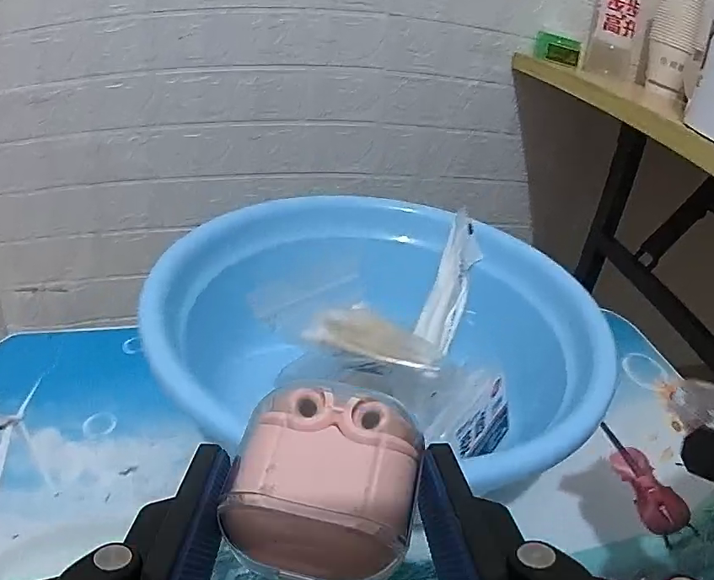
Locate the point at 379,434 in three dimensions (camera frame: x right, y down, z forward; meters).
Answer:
(0.005, 0.030, 0.106)

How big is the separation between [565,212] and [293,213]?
2.068ft

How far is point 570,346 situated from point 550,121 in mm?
575

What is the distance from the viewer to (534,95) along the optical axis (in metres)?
0.712

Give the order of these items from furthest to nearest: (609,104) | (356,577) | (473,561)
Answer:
(609,104) → (356,577) → (473,561)

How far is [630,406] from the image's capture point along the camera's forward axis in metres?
0.362

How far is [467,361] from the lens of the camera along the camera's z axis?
36.7 cm

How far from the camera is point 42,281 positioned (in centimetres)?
69.6

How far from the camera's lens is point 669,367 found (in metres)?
0.413

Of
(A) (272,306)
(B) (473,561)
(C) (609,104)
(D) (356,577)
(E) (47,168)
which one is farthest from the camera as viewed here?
(E) (47,168)

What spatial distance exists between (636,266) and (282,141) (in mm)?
523

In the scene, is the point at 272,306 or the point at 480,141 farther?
the point at 480,141

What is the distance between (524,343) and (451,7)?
0.505 meters

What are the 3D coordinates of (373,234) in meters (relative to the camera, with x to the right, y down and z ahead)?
(0.013, -0.041, 0.383)

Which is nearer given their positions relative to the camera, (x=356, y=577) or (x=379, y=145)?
(x=356, y=577)

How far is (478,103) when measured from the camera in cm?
70.3

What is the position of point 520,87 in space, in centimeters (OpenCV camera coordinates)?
(24.3, -30.1, 70.1)

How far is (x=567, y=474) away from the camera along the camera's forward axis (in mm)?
298

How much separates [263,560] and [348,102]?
0.651 metres

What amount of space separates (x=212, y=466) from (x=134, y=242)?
26.76 inches

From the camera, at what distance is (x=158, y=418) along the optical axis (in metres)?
0.301

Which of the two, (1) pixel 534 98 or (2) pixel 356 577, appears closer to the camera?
(2) pixel 356 577

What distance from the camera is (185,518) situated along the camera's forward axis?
0.265 ft
